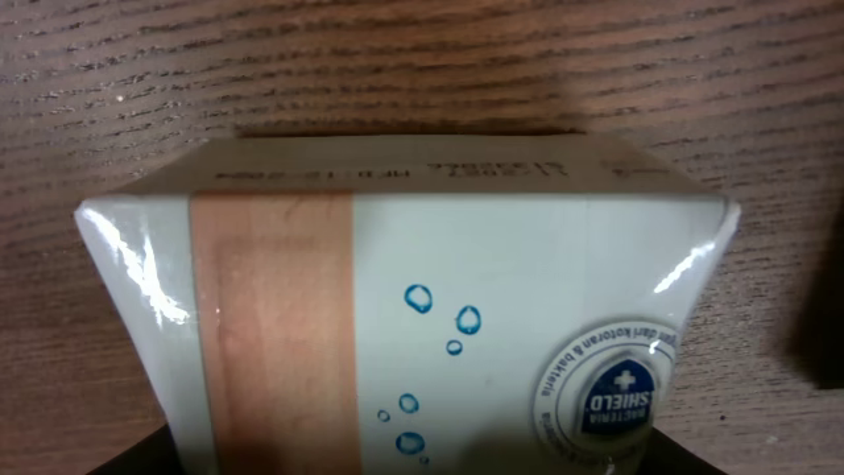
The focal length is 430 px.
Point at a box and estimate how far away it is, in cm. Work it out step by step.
Position in the image: (405, 298)
Edges: (117, 306), (694, 303)
Apparent span = sqrt((694 - 117)**2 + (306 - 303)**2) = 577 px
Physical span ~ 7.3 cm
Depth = focal length * physical span / apparent span = 430 * 7.3 / 577 = 5.4 cm
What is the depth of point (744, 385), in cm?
11.2
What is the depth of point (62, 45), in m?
0.080
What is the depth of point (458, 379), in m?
0.056
